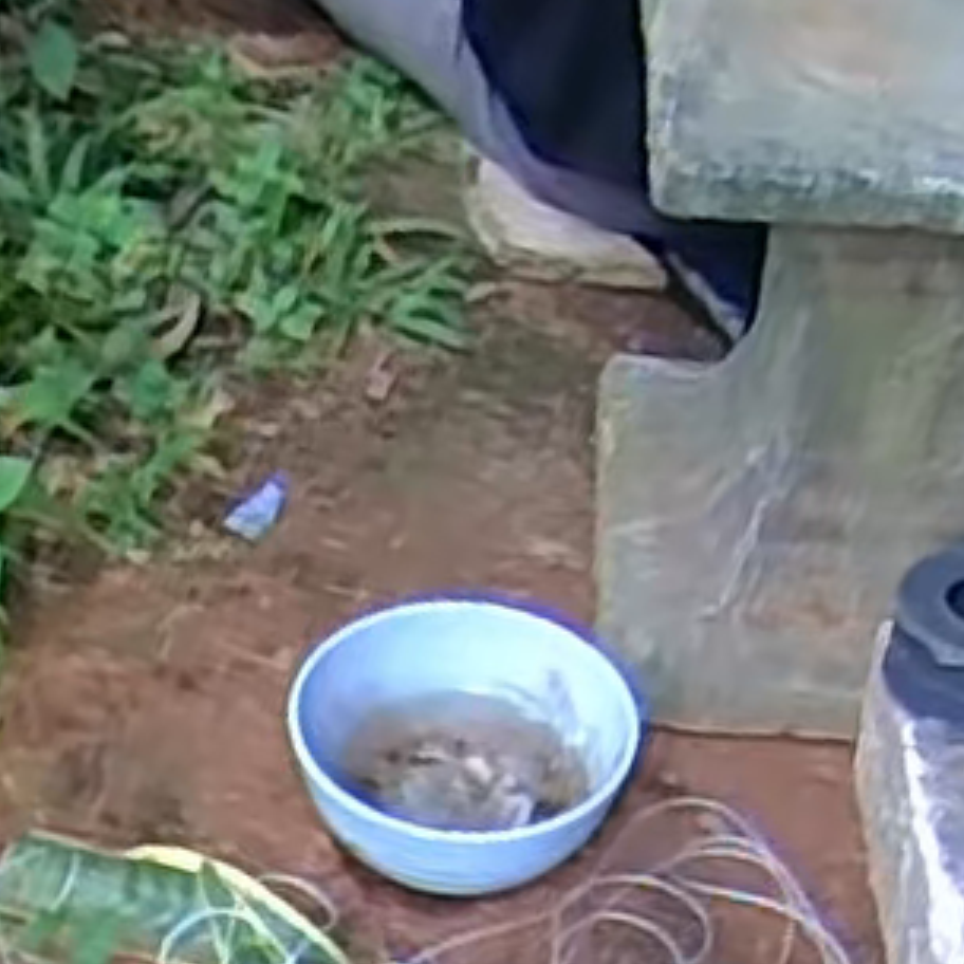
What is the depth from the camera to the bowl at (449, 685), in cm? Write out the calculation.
Edge pixels: (286, 729), (644, 729)
Actual size across the view ≈ 15.6 cm
Apparent size = 644 - 286 = 358 px
Focal length ≈ 1940 px
Depth = focal length · actual size / apparent size = 1940 · 15.6 / 358 = 84.5 cm
